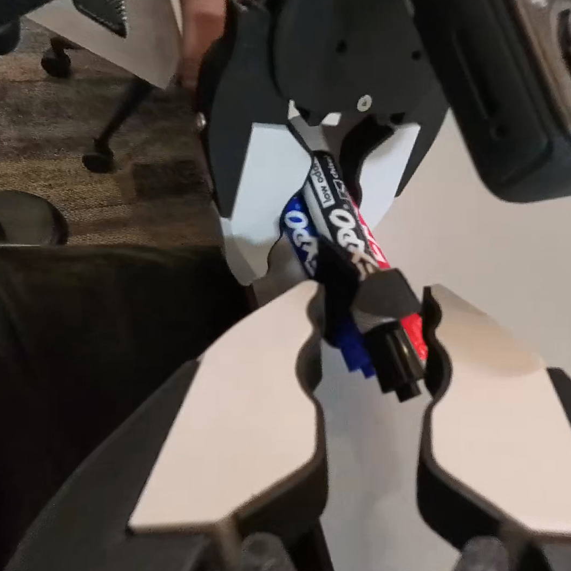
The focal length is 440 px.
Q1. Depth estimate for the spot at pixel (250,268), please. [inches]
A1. 8.0 inches

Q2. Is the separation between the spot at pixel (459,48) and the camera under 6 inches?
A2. yes

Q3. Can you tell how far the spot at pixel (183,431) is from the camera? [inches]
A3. 3.2 inches

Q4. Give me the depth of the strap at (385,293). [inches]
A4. 6.0 inches

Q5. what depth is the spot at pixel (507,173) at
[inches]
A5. 3.3 inches

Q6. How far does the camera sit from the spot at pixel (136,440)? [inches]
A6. 3.2 inches

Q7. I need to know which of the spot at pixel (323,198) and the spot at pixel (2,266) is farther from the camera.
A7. the spot at pixel (2,266)

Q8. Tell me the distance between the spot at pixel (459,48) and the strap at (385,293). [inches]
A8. 3.3 inches

